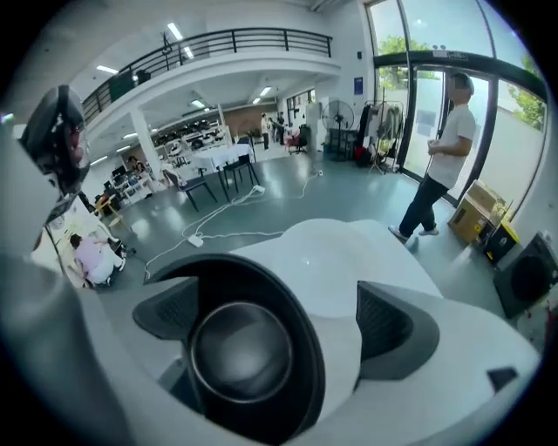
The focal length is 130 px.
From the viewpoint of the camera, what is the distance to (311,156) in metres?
3.505

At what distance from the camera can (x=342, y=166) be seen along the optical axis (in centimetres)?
271.2

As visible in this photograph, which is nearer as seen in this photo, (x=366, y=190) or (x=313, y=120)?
(x=366, y=190)

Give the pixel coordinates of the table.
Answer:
(349, 262)

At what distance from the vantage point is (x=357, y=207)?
5.177 feet

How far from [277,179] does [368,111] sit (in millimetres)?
2595

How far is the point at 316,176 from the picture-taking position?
239.4cm

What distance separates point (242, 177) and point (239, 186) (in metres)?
0.485

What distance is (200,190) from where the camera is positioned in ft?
8.080

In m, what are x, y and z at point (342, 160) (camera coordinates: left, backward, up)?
(-1.656, -3.019, 1.488)

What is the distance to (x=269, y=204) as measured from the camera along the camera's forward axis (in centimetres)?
180.1

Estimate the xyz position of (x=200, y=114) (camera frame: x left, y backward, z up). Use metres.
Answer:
(1.828, -2.375, 2.484)

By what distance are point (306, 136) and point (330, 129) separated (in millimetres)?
1237

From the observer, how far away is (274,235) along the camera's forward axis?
136.5 centimetres

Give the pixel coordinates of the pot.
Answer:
(240,349)

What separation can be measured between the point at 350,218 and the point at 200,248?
5.736 ft

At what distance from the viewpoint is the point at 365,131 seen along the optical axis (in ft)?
7.779

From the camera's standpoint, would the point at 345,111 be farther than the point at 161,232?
Yes

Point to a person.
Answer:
[440, 149]

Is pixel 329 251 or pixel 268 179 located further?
pixel 268 179
